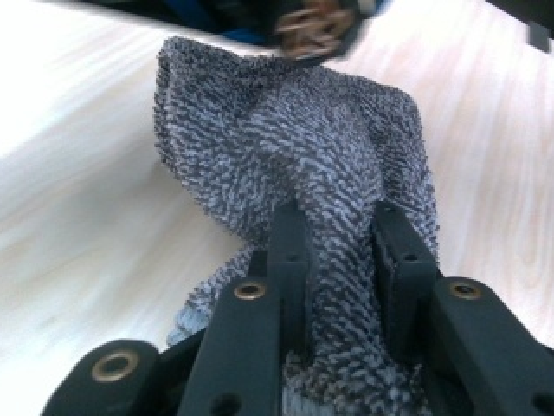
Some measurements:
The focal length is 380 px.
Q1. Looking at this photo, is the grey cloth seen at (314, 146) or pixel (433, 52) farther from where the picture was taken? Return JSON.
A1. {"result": "pixel (433, 52)"}

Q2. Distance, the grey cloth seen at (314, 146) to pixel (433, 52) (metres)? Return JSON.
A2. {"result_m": 0.235}

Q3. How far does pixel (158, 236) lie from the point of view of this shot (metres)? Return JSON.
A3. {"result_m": 0.147}

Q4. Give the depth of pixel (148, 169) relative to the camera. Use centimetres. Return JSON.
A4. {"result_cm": 16.1}

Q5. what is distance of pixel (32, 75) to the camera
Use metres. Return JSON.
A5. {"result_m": 0.172}

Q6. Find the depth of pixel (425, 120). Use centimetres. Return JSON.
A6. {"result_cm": 22.7}

